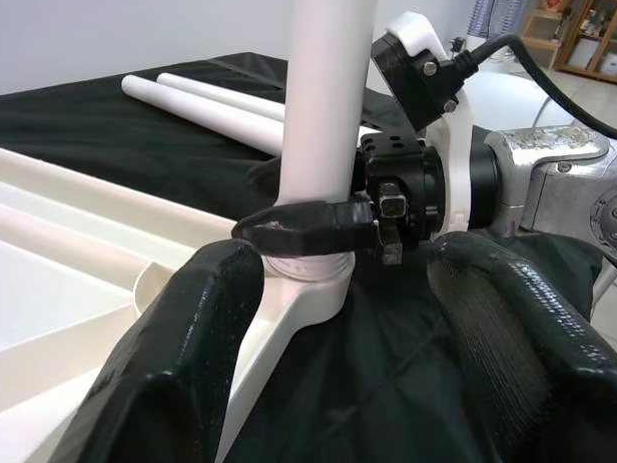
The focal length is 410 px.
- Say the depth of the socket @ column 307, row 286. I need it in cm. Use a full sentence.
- The z-distance from the camera to the socket @ column 307, row 286 is 22.0 cm.
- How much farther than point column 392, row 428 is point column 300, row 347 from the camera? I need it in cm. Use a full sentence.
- Along the optical axis, point column 300, row 347 is offset behind point column 392, row 428 by 3.5 cm.
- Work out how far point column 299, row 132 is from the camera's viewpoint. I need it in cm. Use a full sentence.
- From where the picture was taken, point column 299, row 132 is about 18.8 cm away.
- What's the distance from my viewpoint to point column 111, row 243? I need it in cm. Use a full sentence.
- From the viewpoint of this photo, point column 111, row 243 is 25.3 cm away.
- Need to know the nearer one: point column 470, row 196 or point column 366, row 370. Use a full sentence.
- Depth-wise, of point column 470, row 196 and point column 366, row 370, the nearer is point column 470, row 196.
